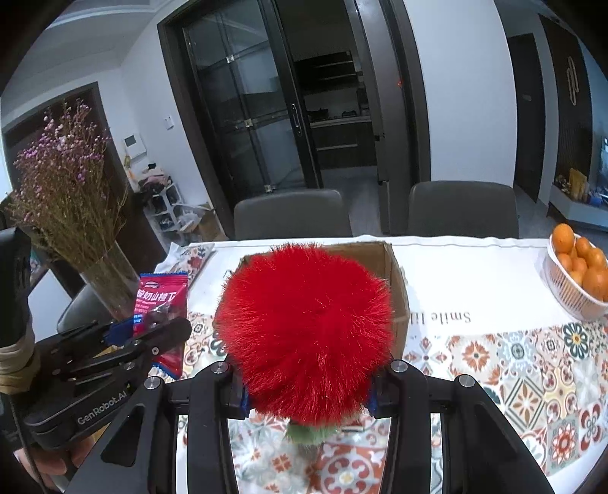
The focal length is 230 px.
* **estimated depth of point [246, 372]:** 8cm
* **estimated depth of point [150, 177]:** 149cm
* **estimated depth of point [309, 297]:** 8cm
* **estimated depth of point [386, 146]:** 136cm
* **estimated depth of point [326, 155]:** 313cm
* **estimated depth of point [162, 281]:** 16cm
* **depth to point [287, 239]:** 69cm
